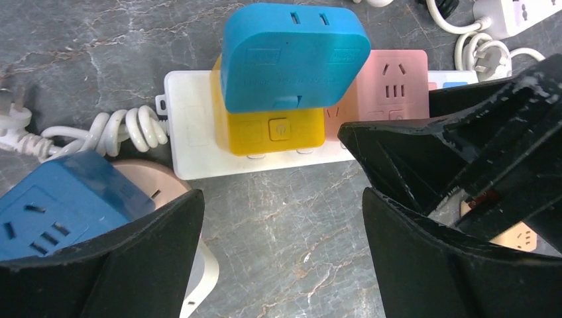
Once the picture is given a quarter turn to the left, is the white power strip at (515, 14) positioned lower or higher than the yellow plug at (268, 132)?

higher

Counting the yellow plug at (268, 132) and the white power strip at (515, 14), how many lie further left in the image than the white power strip at (515, 14): one or none?

one

Of the blue adapter at (297, 46) and the white power strip at (515, 14), is the white power strip at (515, 14) the one that isn't nearer the camera?

yes

With two side-by-side cameras at this spot, which would have the bigger pixel offset between views: the white power strip at (515, 14) or the yellow plug at (268, 132)?

the yellow plug

If this photo were flipped upside down, would the yellow plug at (268, 132) appear below the white power strip at (515, 14)?

no

